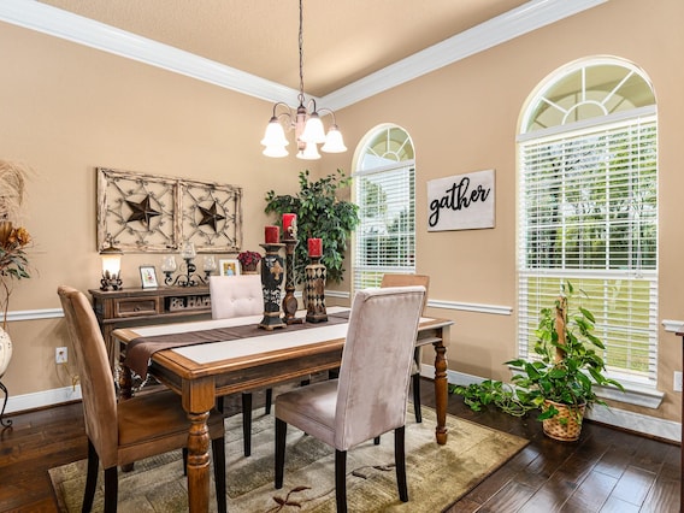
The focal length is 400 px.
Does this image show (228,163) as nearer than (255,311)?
No

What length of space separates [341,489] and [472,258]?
2.36 metres

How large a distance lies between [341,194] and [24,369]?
335 cm

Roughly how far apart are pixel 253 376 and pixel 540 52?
3.14 meters

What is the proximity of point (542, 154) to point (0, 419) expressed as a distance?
173 inches

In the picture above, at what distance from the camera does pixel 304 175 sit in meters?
4.60

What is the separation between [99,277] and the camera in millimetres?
3302

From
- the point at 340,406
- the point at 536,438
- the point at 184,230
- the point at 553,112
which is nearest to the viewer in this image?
the point at 340,406

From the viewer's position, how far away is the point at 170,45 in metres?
3.55

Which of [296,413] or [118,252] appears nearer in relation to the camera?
[296,413]

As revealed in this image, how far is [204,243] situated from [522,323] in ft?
9.62

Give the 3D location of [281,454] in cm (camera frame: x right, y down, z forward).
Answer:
(-30, 98, 199)

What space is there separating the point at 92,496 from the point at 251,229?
292 centimetres

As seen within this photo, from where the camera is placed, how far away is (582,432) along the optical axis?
274 centimetres

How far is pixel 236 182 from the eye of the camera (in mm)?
4201

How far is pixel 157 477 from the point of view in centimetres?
208

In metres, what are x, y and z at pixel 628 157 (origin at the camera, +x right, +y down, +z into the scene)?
(1.92, -0.67, 2.80)

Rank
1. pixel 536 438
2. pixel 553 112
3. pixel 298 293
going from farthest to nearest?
pixel 298 293
pixel 553 112
pixel 536 438

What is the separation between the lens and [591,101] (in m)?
2.95

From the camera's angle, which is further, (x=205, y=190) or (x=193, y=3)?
(x=205, y=190)

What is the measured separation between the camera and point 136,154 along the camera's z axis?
11.5ft

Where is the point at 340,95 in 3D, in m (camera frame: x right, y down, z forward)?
(-0.03, -1.84, 4.63)

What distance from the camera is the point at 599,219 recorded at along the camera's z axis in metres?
2.92
